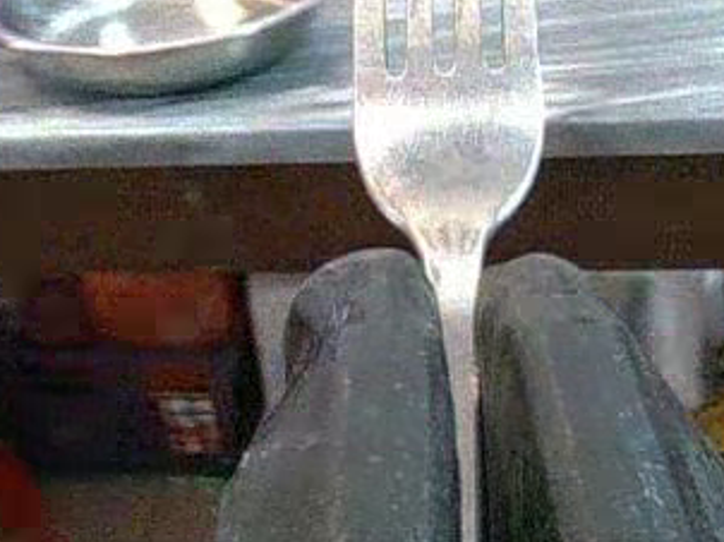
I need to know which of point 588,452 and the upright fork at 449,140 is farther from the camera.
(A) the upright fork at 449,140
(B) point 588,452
(A)
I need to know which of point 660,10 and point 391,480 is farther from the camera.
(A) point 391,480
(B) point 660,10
(B)
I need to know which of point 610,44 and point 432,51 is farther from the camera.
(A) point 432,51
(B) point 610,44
(B)
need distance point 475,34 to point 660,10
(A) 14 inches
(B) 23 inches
(A)
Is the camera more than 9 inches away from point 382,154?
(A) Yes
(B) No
(B)
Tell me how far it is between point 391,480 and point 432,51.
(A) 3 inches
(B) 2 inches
(A)
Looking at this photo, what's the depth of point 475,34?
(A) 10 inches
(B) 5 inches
(B)
